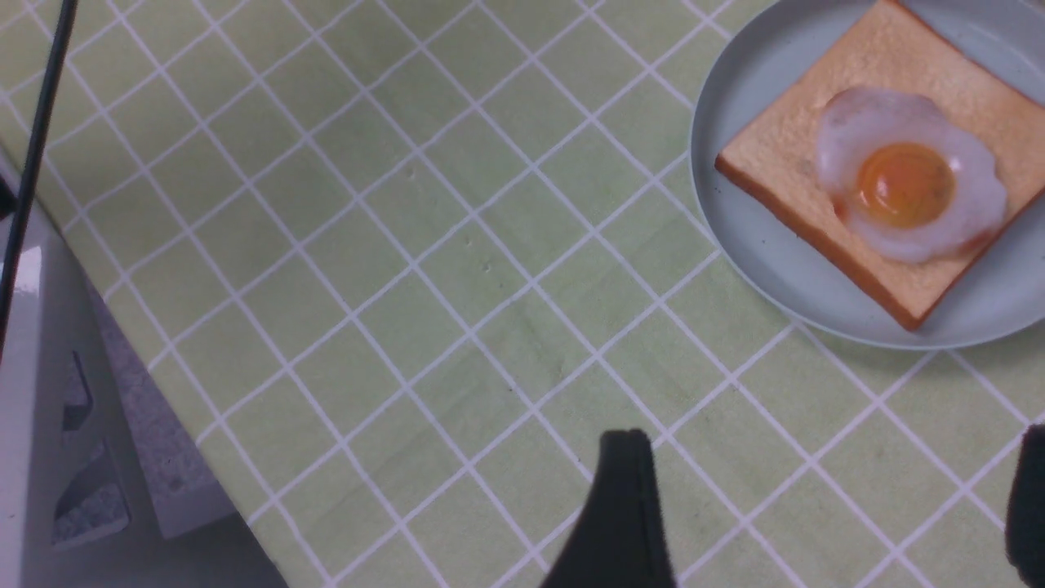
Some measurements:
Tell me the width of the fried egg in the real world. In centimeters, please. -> 8.9cm wide.
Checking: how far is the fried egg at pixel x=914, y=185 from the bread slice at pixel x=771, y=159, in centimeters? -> My estimate is 6.1cm.
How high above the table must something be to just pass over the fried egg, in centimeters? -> It reaches 2.9cm.
